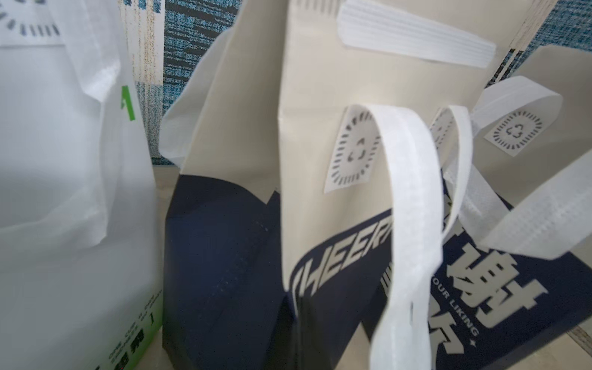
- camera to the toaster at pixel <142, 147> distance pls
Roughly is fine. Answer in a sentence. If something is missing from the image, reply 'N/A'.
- N/A
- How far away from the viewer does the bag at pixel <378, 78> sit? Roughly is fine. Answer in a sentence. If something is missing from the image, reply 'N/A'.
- The depth is 7 centimeters.
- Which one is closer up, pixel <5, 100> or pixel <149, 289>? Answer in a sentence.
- The nearer one is pixel <5, 100>.
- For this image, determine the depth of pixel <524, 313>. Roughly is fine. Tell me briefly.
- Roughly 16 centimeters.
